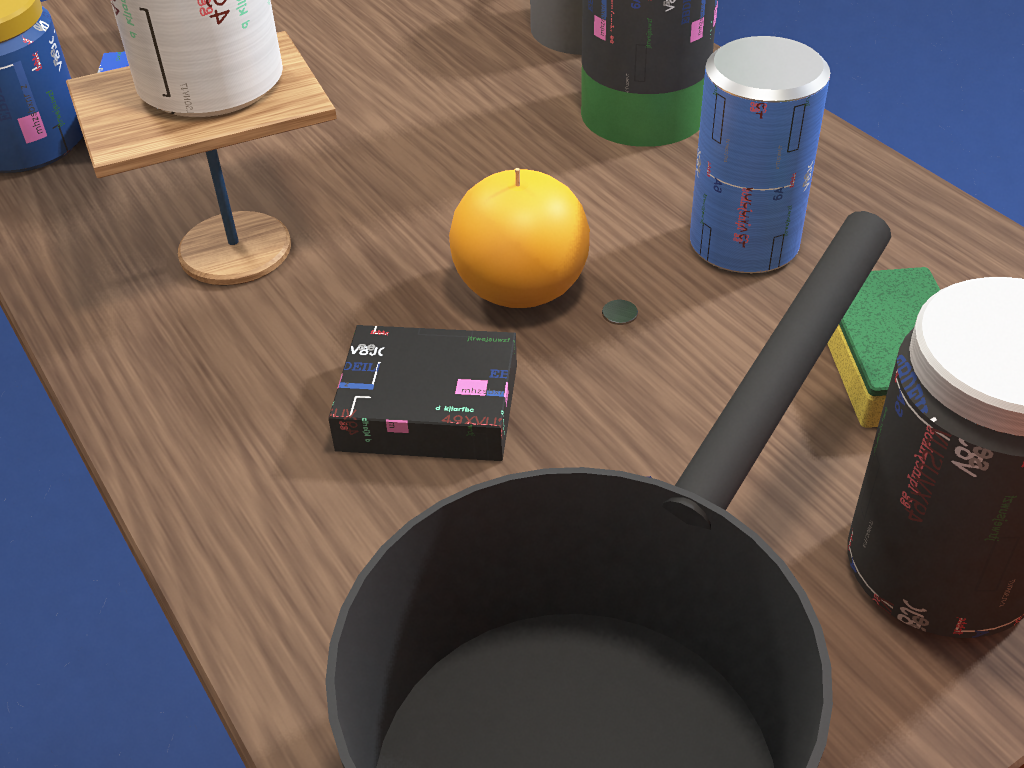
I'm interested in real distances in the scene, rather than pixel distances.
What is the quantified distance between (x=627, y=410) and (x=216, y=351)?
0.233 meters

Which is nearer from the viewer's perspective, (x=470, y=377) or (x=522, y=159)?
(x=470, y=377)

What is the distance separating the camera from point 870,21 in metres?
2.877

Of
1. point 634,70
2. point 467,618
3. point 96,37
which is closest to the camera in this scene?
point 467,618

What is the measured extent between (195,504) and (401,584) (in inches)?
6.67

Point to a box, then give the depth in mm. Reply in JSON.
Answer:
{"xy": [425, 393], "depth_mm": 587}

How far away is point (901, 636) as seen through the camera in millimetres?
506

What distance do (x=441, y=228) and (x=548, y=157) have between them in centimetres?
10.3

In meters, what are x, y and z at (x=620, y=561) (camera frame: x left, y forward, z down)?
(-0.045, 0.486, 0.074)

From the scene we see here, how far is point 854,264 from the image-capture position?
504 mm

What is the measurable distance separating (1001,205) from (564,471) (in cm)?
212.7

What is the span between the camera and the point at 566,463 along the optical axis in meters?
0.585

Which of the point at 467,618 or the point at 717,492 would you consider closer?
the point at 717,492

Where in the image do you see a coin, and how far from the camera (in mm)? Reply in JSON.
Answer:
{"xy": [619, 312], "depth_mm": 664}

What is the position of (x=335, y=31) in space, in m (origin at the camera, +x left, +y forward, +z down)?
(0.140, 0.921, -0.279)

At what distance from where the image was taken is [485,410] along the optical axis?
1.893 ft

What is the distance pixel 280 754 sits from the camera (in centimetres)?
47.5

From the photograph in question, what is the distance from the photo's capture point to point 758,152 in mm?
625

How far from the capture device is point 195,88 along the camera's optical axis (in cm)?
60.5
